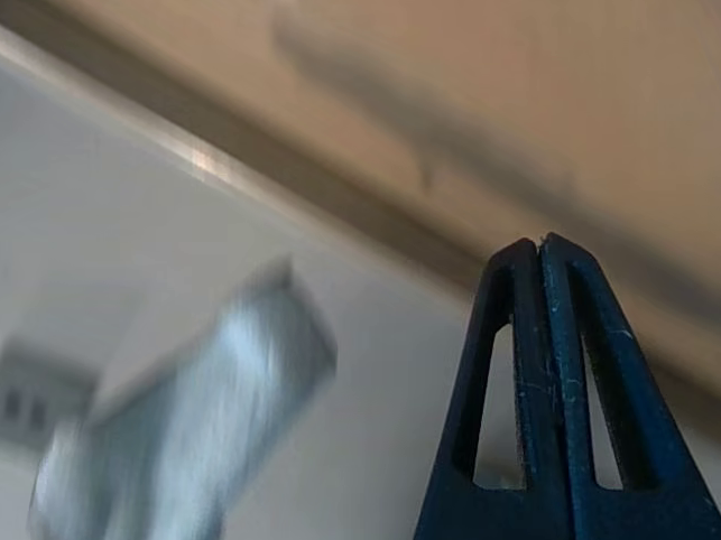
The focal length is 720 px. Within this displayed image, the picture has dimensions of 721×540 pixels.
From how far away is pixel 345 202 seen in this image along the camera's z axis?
76.0 centimetres

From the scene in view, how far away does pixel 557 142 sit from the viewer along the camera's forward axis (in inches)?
14.71

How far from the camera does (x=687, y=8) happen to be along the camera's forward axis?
20.1 centimetres

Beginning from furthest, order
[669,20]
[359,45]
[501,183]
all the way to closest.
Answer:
1. [501,183]
2. [359,45]
3. [669,20]

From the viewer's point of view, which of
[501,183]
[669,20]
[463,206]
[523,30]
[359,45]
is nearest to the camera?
[669,20]

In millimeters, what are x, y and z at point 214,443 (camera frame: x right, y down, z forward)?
(-85, 104, 450)

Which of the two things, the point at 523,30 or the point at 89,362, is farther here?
the point at 89,362

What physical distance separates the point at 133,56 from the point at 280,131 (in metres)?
0.14

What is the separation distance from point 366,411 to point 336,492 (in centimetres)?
9.4

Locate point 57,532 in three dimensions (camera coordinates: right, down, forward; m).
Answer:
(-0.181, 0.160, 0.468)

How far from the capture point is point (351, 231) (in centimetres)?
76.5

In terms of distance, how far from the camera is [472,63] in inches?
13.14

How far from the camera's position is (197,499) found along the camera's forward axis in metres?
0.46

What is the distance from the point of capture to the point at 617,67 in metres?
0.26

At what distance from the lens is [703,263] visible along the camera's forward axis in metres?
0.43

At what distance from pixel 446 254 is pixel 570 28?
0.54 meters

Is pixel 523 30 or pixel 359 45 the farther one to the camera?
pixel 359 45

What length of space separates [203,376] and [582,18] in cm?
31.3

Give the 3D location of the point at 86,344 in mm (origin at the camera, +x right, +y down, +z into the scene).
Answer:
(-254, 72, 733)

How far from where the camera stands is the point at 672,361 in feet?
2.69

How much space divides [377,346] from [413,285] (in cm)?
7.8

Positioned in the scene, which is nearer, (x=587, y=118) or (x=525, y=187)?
(x=587, y=118)

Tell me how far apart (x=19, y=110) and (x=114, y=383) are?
26.3 cm
